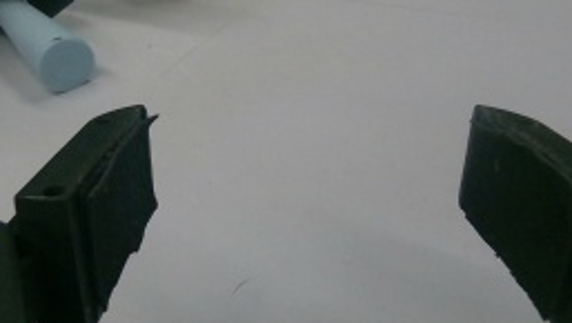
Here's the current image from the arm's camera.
- closer one? the spot at 67,186 / the spot at 145,190
- It looks like the spot at 67,186 is nearer.
- closer one? the spot at 343,212 / the spot at 219,292
- It looks like the spot at 219,292 is nearer.
- closer one? the spot at 450,7 / the spot at 497,79
- It looks like the spot at 497,79 is nearer.
- How far is the spot at 386,255 from me, looking through this camera, in meters?
- Roughly 0.168 metres.
- Distance of the spot at 219,292 relative to the spot at 386,255, in meters?
- approx 0.057 metres
